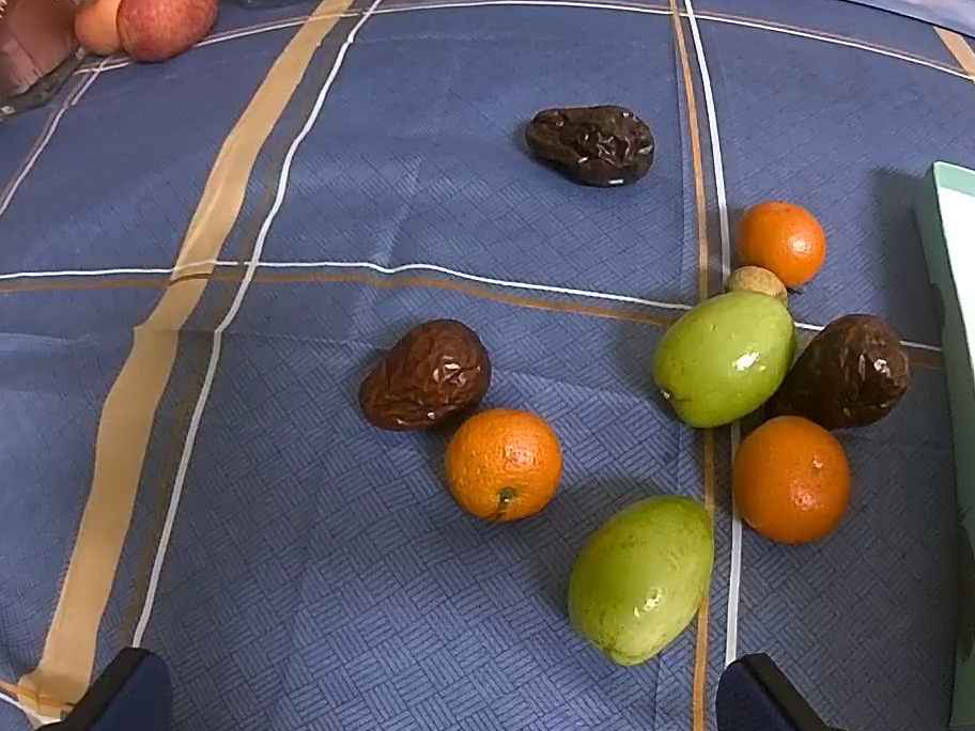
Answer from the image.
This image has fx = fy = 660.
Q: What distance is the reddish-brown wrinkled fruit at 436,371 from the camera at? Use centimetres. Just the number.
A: 20.6
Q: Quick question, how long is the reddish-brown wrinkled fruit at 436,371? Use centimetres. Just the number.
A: 4.5
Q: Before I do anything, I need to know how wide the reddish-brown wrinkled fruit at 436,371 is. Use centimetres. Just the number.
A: 3.1
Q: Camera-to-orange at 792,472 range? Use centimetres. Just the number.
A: 16.9
